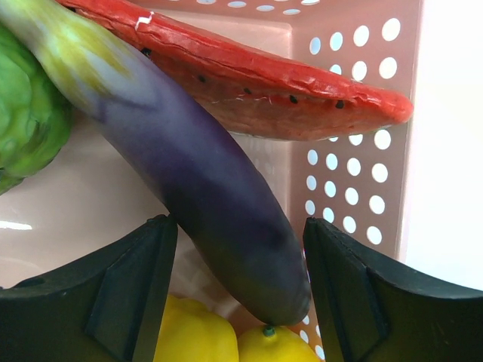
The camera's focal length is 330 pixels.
the yellow pepper at (198, 337) left/right of gripper:
left
required lateral move for the green round fruit at (0, 122):
left
